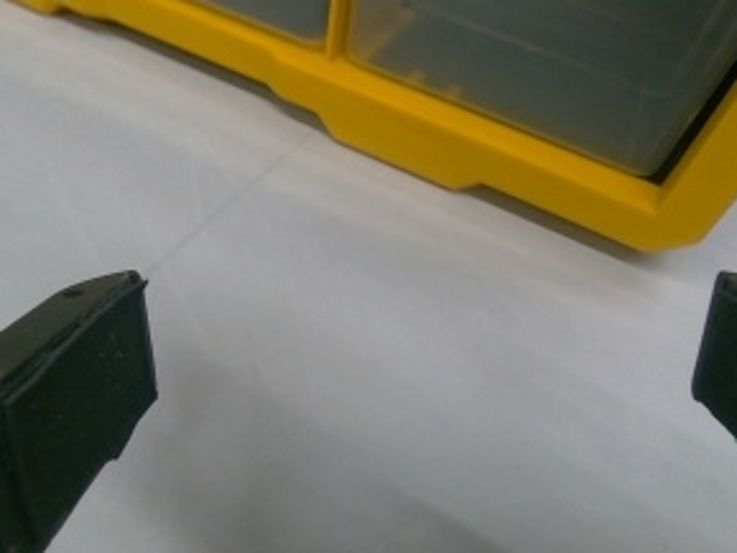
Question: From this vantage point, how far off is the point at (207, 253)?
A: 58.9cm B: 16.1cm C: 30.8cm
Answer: B: 16.1cm

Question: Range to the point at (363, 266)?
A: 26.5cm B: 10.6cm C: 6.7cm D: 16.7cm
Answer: D: 16.7cm

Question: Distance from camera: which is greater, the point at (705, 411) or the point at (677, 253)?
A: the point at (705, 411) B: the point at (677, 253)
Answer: B: the point at (677, 253)

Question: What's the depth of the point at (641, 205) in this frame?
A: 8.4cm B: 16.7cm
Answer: B: 16.7cm

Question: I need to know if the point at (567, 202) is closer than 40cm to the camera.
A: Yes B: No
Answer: A: Yes

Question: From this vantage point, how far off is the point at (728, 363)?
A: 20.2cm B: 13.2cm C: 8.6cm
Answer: C: 8.6cm

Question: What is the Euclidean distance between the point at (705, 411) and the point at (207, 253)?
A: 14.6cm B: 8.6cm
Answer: A: 14.6cm

